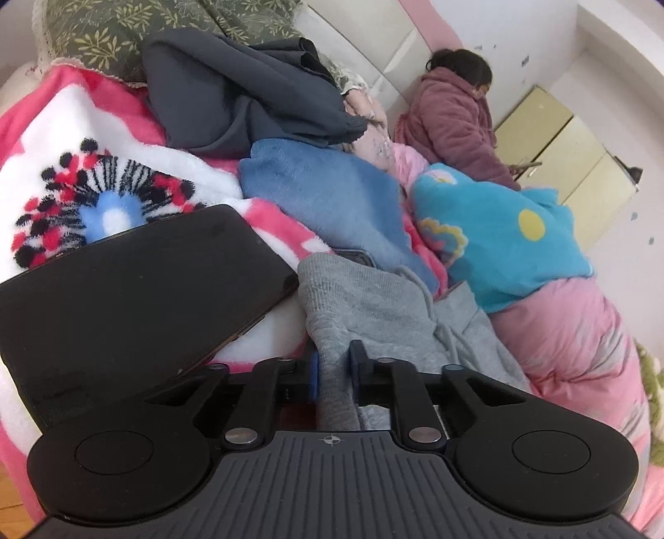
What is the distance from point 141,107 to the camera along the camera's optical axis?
201mm

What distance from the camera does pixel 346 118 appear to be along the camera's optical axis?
29.6 cm

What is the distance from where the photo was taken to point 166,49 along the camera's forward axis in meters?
0.18

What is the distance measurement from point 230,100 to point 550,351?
0.53 meters

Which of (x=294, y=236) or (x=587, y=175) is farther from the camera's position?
(x=587, y=175)

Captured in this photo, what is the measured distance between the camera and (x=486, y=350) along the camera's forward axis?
33.2cm

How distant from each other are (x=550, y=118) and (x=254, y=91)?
2.28 m

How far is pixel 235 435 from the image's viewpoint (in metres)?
0.06

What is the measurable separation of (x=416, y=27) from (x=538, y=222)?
67.8cm

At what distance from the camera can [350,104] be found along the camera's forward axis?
46.5 cm

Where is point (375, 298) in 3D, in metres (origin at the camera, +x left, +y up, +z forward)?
(-0.026, -0.016, 0.195)

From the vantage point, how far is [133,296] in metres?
0.11

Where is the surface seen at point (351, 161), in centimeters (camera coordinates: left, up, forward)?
(-2.3, 14.0, 37.1)

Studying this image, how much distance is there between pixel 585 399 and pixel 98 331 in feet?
2.05

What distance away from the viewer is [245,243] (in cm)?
17.9

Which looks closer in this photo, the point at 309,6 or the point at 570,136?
the point at 309,6

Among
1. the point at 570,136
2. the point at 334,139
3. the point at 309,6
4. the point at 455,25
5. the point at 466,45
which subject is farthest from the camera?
the point at 570,136

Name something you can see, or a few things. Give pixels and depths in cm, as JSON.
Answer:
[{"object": "black phone-like slab", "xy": [133, 299], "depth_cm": 11.0}, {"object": "pink quilt", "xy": [581, 340], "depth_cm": 37.8}, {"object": "grey knit garment", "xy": [374, 303], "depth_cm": 19.2}, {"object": "purple robe", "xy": [457, 120], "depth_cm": 72.7}]
